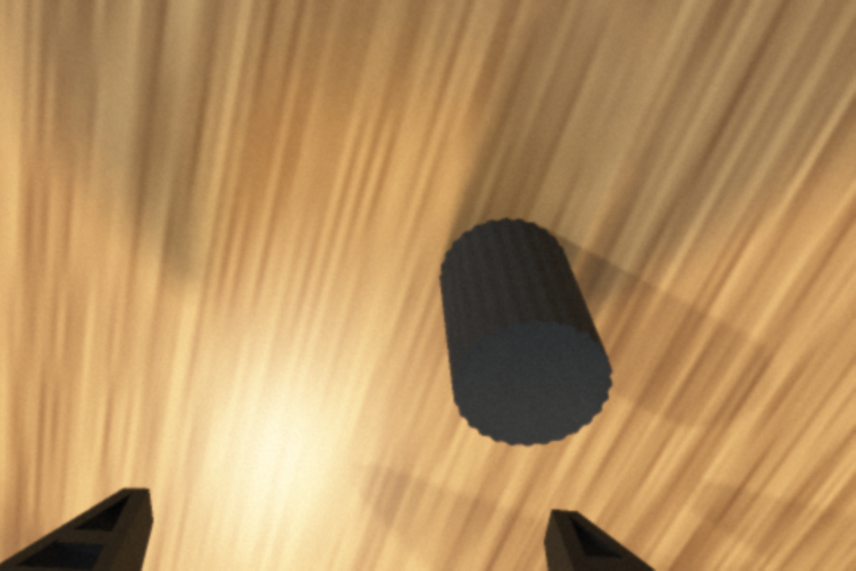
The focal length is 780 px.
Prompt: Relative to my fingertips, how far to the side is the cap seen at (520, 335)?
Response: Measured left/right from the fingertips, the cap seen at (520, 335) sits 19 mm to the right.

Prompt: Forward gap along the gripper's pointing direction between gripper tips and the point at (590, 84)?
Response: Along the tool axis, the point at (590, 84) sits beyond the tool tip by 24 mm.

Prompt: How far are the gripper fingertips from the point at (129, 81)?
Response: The gap from the gripper tips to the point at (129, 81) is around 63 mm.

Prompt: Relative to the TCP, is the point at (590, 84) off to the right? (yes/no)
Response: yes

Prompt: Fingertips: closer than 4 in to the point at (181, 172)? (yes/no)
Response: yes

